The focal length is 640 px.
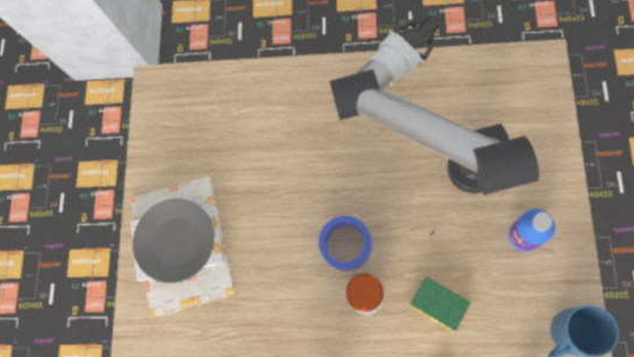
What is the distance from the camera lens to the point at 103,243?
207.3 centimetres

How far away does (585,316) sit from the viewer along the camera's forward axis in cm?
117.9

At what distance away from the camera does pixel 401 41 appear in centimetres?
119.7

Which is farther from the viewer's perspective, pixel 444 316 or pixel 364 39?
pixel 364 39

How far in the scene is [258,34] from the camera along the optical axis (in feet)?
7.22

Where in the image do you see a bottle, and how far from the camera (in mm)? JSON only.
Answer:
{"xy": [532, 230], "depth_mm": 1109}

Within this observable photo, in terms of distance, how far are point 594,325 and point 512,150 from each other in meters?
0.41

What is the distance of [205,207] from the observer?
1274mm

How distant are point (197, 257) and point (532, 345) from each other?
0.64 meters

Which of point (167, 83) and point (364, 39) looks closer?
point (167, 83)

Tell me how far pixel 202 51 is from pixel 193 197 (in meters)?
1.04

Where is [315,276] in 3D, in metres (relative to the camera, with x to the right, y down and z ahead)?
(-0.005, 0.190, 1.252)

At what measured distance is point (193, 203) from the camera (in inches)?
49.41

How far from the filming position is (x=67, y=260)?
207.1 centimetres

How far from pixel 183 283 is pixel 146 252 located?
94 millimetres

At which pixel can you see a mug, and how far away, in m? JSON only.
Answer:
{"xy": [582, 332], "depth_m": 1.173}

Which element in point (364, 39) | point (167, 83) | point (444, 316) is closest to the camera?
point (444, 316)

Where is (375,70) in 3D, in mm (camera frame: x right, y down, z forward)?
(106, -200, 1163)

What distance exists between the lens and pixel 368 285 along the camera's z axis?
1.12 m
